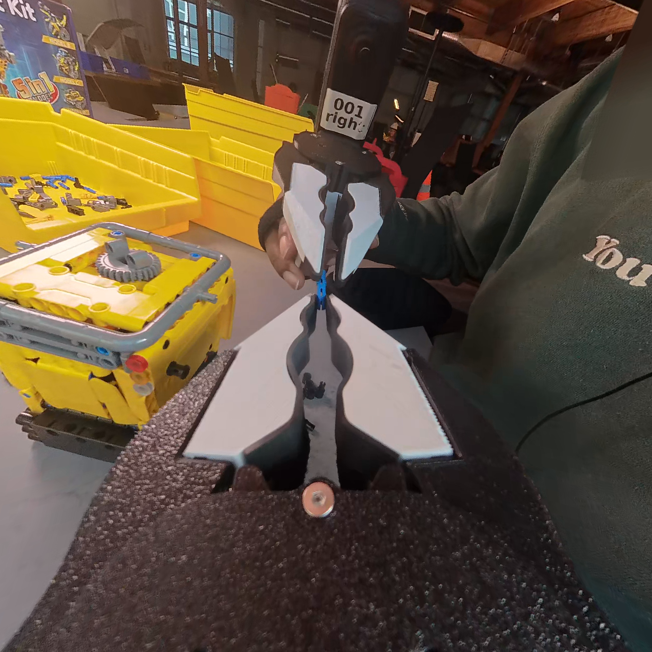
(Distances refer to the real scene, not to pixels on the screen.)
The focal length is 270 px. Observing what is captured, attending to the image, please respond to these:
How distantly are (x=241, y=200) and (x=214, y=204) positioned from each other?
52 mm

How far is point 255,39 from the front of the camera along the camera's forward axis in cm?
422.0

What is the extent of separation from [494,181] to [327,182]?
0.819 ft

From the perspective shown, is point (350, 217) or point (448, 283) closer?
point (350, 217)

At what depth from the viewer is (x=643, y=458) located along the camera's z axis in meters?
0.130

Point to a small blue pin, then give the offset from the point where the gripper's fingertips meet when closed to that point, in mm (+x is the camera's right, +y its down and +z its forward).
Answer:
(321, 287), offset (-2, -6, -9)

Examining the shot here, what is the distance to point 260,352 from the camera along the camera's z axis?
0.095 metres

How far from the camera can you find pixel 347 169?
20.5cm

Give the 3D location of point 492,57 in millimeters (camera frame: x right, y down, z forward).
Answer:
(2784, -4491, 4582)

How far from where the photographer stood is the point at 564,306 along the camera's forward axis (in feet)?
0.585

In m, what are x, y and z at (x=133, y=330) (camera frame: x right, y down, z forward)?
(-0.083, 0.002, 0.118)

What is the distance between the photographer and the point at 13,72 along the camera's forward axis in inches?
16.09

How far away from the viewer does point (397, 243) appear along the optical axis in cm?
35.0

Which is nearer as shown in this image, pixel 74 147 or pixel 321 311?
pixel 321 311

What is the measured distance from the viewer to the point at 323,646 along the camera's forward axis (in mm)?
37

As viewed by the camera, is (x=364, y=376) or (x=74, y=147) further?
(x=74, y=147)

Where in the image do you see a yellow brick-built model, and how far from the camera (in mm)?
(106, 300), 122 mm

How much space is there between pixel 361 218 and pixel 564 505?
199 mm

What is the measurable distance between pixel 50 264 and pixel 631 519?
0.985 feet
